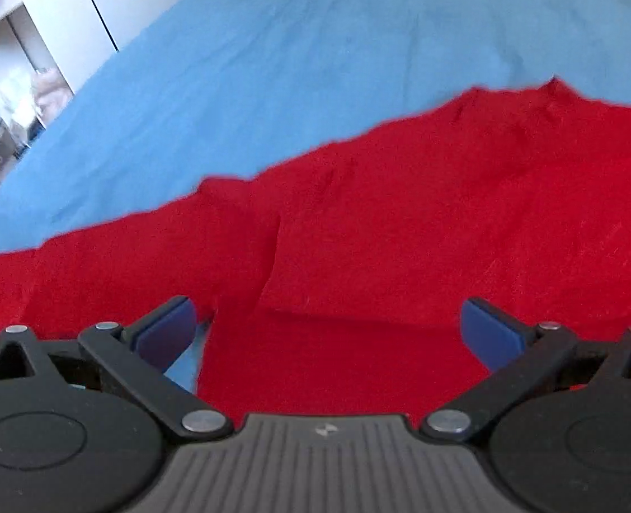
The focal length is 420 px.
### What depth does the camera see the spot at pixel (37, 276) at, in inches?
About 13 in.

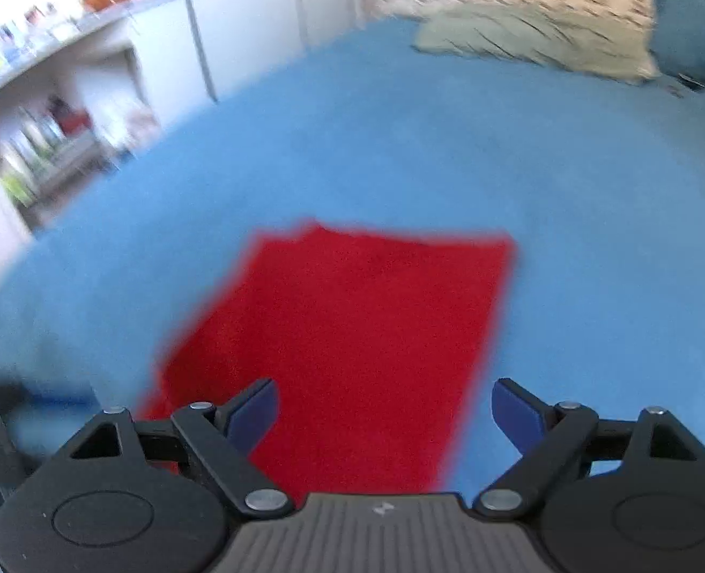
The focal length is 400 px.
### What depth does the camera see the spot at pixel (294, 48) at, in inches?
About 48 in.

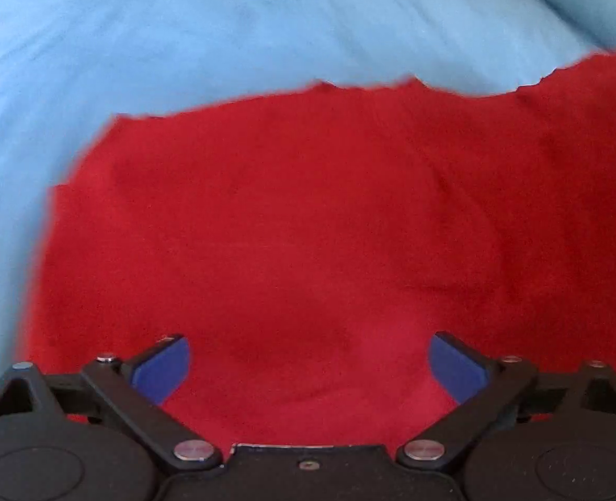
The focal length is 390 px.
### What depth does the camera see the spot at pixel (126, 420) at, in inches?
About 3 in.

